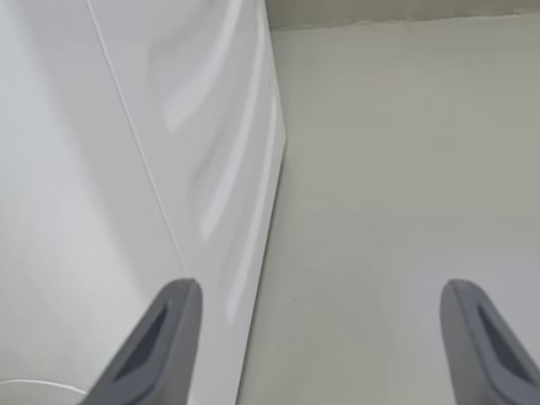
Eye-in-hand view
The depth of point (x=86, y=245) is 29.7 cm.
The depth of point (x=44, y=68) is 23.7 cm.
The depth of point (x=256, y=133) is 58.7 cm.
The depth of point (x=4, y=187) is 27.8 cm.
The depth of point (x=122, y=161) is 29.9 cm.
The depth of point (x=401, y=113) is 76.5 cm.
